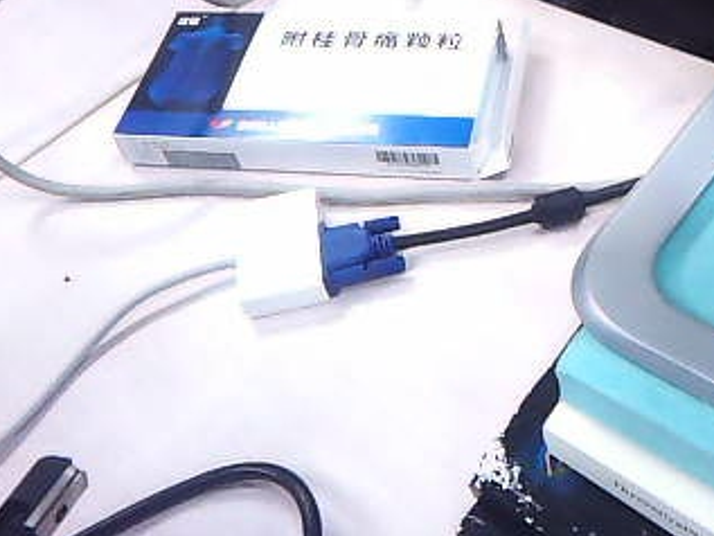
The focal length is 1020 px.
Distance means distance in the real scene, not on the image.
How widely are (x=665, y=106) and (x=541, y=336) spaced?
0.149m

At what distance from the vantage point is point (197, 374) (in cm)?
47.1

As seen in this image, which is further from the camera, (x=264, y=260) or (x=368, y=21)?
(x=368, y=21)

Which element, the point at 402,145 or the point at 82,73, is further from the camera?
the point at 82,73

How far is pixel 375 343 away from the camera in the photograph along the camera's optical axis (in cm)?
45.9

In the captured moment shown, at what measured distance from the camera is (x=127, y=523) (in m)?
0.430

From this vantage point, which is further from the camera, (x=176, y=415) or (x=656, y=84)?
(x=656, y=84)

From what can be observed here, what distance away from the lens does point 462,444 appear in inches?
16.52

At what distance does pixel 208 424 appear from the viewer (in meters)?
0.454

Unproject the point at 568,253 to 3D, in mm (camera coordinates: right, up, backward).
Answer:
(97, 7, -465)

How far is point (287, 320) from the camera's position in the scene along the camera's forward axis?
1.569ft

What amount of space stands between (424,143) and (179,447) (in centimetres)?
17.9

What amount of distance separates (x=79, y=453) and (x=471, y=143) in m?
0.224

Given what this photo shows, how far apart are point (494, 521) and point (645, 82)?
261 millimetres

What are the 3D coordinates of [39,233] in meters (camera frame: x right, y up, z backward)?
(-0.161, 0.018, -0.548)

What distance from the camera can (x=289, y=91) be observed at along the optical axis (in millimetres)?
537

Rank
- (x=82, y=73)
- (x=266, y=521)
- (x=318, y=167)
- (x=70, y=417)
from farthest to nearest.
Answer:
(x=82, y=73), (x=318, y=167), (x=70, y=417), (x=266, y=521)

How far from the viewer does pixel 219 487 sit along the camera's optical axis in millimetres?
435

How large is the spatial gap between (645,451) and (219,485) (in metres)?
0.189

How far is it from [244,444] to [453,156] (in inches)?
6.55

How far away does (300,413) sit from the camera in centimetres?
44.6

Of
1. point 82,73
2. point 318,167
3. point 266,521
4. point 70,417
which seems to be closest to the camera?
point 266,521

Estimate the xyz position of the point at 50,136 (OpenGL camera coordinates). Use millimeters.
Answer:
(-169, 74, -592)
